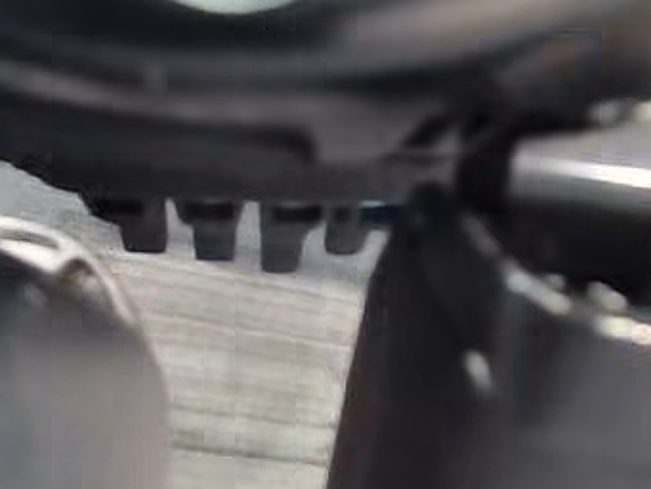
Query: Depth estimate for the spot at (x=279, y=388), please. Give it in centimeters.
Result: 58.3 centimeters
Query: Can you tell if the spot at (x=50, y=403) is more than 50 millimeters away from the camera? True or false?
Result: True
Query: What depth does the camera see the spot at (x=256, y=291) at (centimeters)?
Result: 58.4 centimeters
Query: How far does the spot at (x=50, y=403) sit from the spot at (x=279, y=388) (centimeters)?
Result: 49.6 centimeters
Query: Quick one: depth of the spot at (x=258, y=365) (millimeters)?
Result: 578 millimeters
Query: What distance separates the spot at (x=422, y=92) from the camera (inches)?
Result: 2.0 inches
